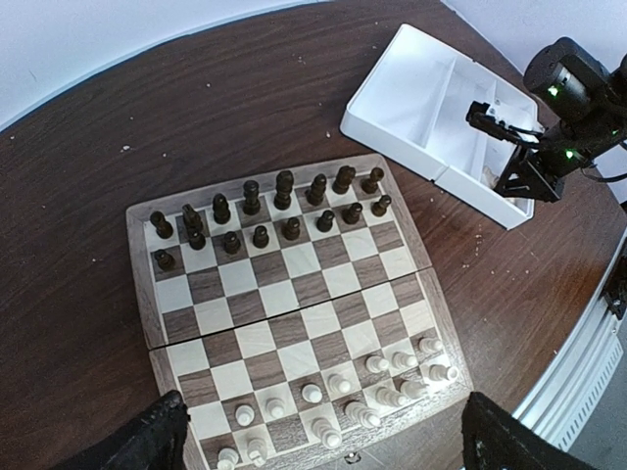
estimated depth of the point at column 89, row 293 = 28 cm
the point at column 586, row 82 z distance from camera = 21 cm
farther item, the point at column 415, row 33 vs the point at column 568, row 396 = the point at column 415, row 33
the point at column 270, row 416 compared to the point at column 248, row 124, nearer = the point at column 270, row 416
